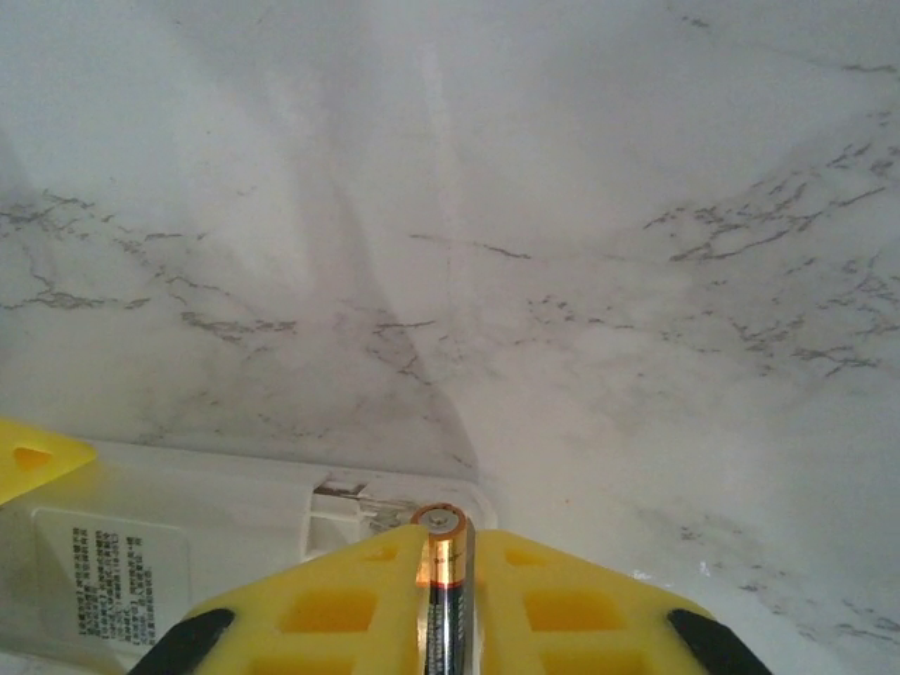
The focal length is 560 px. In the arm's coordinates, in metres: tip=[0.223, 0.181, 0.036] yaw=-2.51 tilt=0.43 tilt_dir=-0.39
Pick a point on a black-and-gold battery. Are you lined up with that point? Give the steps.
Black-and-gold battery: at (442, 570)
Where the gripper would land: (453, 555)
Error right in the picture ≈ -0.002 m
Error up in the picture ≈ -0.002 m
Picture right, in the arm's axes = (cos(yaw), sin(yaw)) = (cos(-2.51), sin(-2.51)) = (-0.807, -0.590)
Picture up, in the arm's axes = (-sin(yaw), cos(yaw)) = (0.590, -0.807)
Move = error right × picture right + error up × picture up = -0.002 × (-0.807, -0.590) + (-0.002) × (0.590, -0.807) = (0.000, 0.003) m
Target = tip + move = (0.223, 0.181) + (0.000, 0.003) = (0.223, 0.184) m
Length of the move = √(0.000² + 0.003²) = 0.003 m
Lined up (within 0.02 m)? 0.003 < 0.02, so yes
